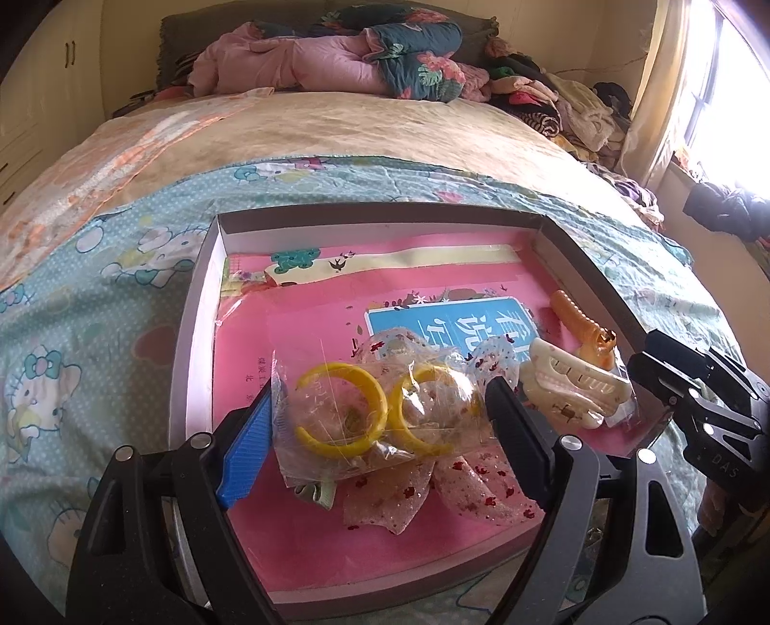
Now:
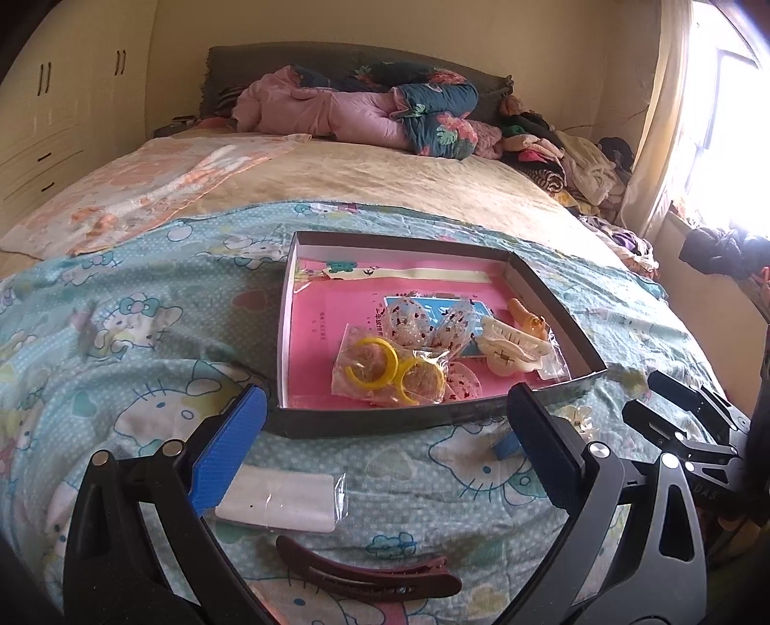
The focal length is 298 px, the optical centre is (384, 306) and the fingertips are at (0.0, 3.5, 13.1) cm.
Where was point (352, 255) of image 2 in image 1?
[312, 238]
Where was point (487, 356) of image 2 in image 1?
[540, 408]
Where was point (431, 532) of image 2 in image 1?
out of view
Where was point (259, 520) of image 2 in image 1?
out of view
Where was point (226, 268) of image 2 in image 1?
[128, 290]
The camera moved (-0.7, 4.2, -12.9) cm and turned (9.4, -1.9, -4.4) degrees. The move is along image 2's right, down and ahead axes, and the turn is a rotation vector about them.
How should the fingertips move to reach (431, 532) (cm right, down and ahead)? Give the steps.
Match in image 1: out of view, so can't triangulate
Depth by eye ≈ 14.3 cm
Right of the camera ≈ 2.9 cm
Down from the camera ≈ 14.1 cm
From the fingertips = (right, down, depth) - fingertips = (2.9, 14.1, 14.3) - (0.0, 3.5, 13.1) = (2.9, 10.6, 1.2) cm
Between the fingers? no
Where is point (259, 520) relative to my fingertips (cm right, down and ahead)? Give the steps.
Match in image 1: out of view, so can't triangulate
Depth by eye ≈ 12.1 cm
Right of the camera ≈ -6.9 cm
Down from the camera ≈ 11.9 cm
From the fingertips = (right, down, depth) - fingertips = (-6.9, 11.9, 12.1) - (0.0, 3.5, 13.1) = (-6.9, 8.4, -1.0) cm
Between the fingers? no
